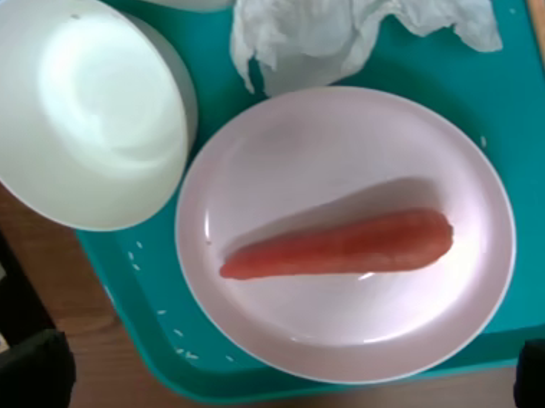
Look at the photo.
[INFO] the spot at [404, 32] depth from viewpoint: 224 mm
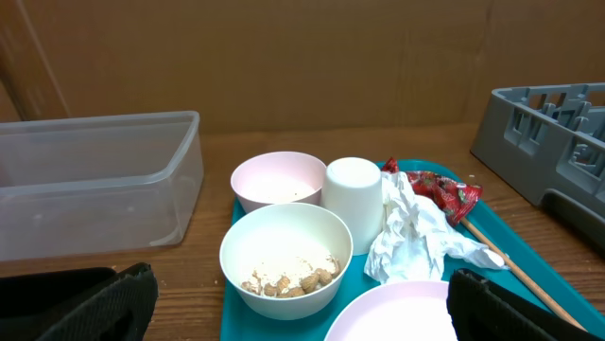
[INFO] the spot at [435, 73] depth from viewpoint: 575 mm
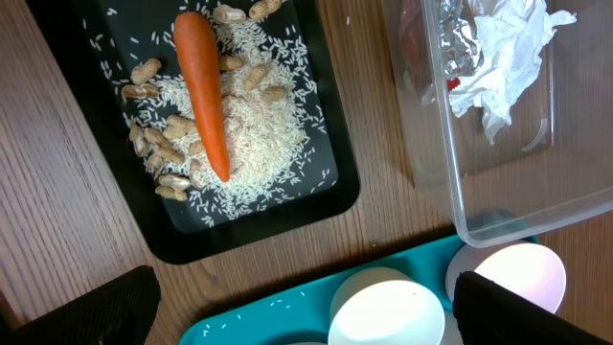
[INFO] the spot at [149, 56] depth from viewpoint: 253 mm
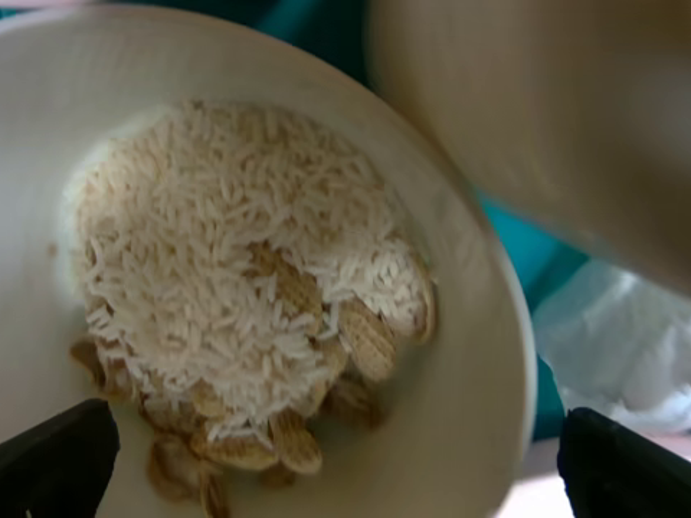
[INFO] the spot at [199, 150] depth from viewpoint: 103 mm
